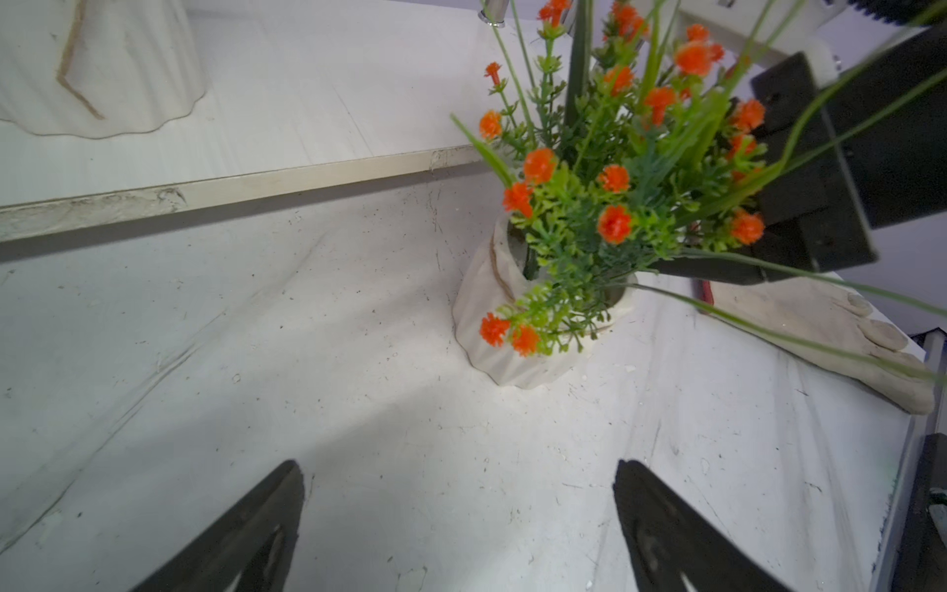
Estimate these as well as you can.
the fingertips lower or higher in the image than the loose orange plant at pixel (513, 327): Lower.
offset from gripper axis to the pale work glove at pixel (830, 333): Right: 354 millimeters; down: 91 millimeters.
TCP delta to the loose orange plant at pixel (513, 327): Right: 19 millimeters; up: 16 millimeters; forward: 50 millimeters.
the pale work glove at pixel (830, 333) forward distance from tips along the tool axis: 207 millimeters.
